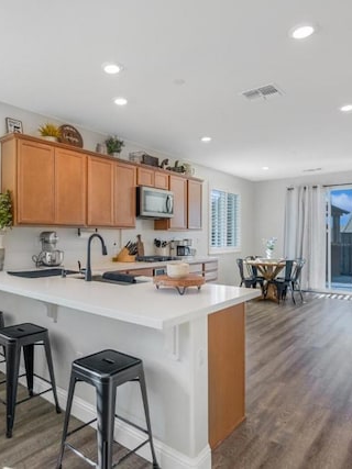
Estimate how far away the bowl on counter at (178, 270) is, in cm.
213.1
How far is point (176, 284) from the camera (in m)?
2.087
